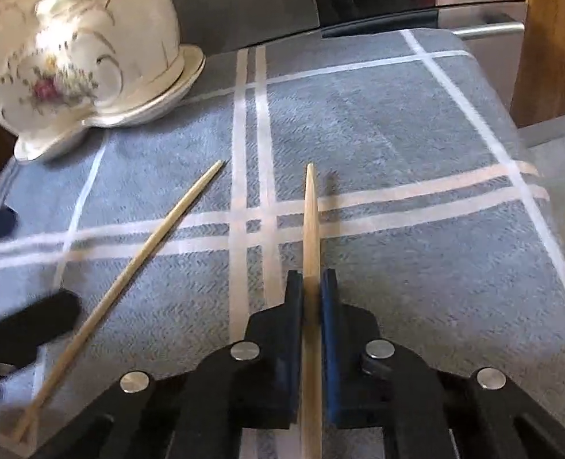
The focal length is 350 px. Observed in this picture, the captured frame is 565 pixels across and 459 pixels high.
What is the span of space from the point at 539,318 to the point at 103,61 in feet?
0.846

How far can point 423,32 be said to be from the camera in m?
0.235

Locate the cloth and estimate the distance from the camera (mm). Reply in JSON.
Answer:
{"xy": [427, 177], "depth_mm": 155}

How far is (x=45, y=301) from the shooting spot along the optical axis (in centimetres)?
10.1

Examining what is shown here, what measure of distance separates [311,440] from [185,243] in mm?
108

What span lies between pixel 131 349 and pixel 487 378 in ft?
0.445

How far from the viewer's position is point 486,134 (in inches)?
6.27

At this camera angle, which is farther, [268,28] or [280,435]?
[268,28]

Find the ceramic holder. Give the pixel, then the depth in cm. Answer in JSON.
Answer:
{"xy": [71, 62], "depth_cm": 17.5}

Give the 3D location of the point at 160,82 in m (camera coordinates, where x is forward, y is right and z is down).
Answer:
(0.212, -0.083, -0.096)

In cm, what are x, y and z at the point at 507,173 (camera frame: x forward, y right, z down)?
(14.3, 10.7, -2.5)

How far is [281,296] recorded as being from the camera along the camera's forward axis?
0.459ft

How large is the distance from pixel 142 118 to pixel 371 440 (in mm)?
226

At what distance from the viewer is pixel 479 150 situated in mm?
155

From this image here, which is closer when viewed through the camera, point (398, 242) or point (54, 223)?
point (398, 242)

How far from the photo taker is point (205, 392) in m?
0.071

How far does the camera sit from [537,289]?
4.35 inches

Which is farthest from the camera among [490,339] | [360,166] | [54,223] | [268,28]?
[268,28]

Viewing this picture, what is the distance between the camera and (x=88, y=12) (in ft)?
0.511
